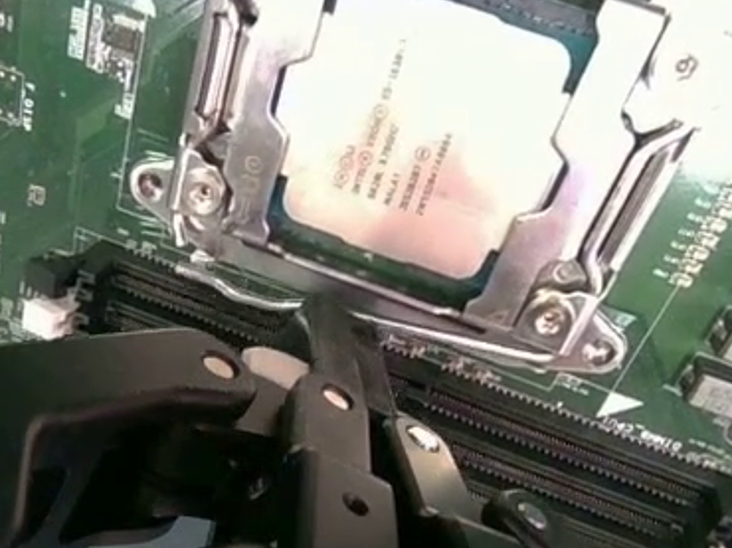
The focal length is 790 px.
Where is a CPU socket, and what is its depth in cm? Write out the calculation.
Location: (440, 127)
Opposite edges: (199, 57), (675, 169)
Size in pixels = sqrt((675 - 199)**2 + (169 - 57)**2) = 489 px
True size ~ 8.4 cm
Depth = focal length * true size / size in pixels = 790 * 8.4 / 489 = 13.6 cm
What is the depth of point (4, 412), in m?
0.082
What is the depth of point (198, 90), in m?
0.143
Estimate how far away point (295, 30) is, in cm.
13.1
